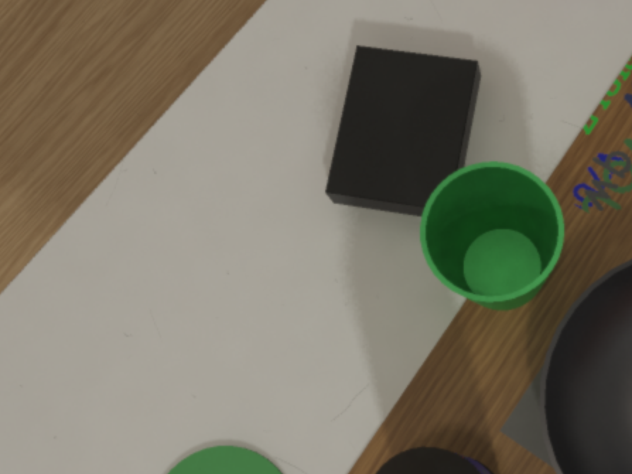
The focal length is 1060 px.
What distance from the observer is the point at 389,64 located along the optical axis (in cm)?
67.0

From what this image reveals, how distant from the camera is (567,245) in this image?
643 mm

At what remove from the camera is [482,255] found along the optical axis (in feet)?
2.131

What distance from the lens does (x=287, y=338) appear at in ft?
2.205

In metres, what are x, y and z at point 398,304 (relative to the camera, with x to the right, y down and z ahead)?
(0.051, 0.043, 0.661)

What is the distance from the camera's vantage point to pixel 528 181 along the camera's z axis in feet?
1.853

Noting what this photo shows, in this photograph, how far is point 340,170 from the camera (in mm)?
661

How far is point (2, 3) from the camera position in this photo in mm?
1560

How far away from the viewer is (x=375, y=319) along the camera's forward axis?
662 mm

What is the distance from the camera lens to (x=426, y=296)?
65.8cm
